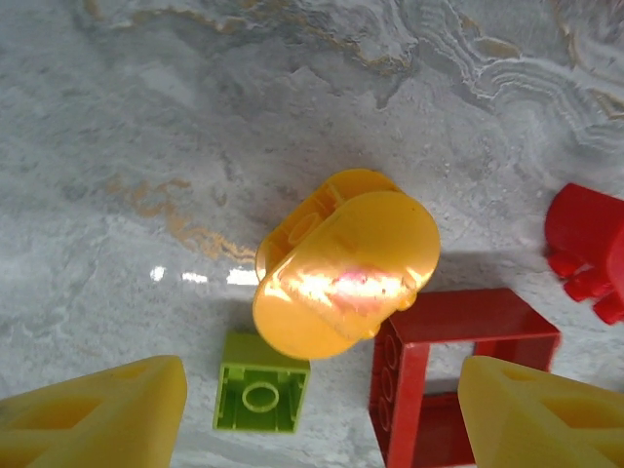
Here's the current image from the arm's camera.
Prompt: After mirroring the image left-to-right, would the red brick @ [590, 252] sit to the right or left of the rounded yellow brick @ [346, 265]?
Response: left

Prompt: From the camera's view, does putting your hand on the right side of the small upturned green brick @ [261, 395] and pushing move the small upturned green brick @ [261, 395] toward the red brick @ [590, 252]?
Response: no

